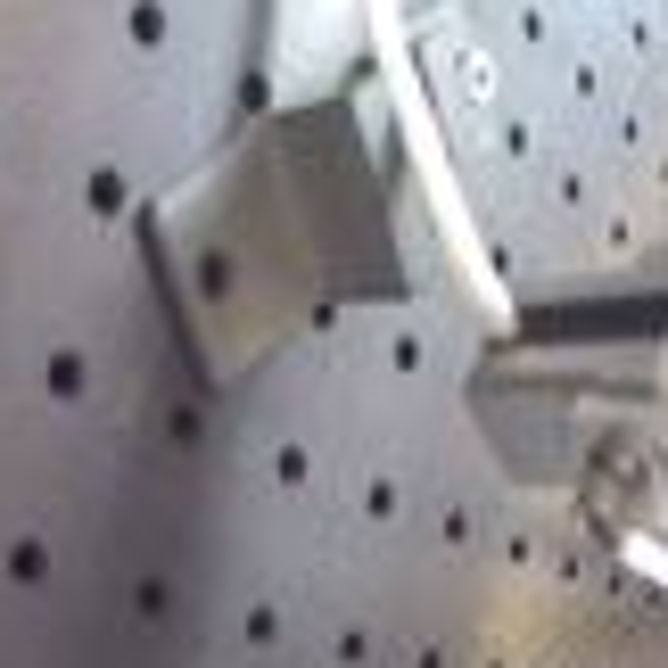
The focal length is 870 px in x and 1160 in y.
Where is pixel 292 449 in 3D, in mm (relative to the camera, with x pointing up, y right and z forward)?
(-18, -8, 175)

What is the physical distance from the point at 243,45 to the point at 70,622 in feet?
0.281

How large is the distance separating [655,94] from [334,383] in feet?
0.473

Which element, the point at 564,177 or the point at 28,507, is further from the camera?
the point at 564,177

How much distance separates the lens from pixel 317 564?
6.85 inches

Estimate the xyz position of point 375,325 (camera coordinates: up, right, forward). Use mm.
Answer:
(1, 9, 183)

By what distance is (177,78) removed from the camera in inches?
6.00

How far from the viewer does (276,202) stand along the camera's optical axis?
0.163m

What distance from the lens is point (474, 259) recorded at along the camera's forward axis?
0.448 feet

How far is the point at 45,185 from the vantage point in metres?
0.137

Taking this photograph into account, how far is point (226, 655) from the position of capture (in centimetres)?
16.0

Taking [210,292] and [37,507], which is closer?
[37,507]

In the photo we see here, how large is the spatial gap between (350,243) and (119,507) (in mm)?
54

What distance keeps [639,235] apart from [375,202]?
13.2cm

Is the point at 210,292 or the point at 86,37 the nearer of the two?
the point at 86,37

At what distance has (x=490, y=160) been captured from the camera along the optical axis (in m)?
0.206

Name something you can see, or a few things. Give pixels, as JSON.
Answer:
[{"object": "cable", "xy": [441, 152]}]

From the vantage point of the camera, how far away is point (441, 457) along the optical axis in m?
0.196
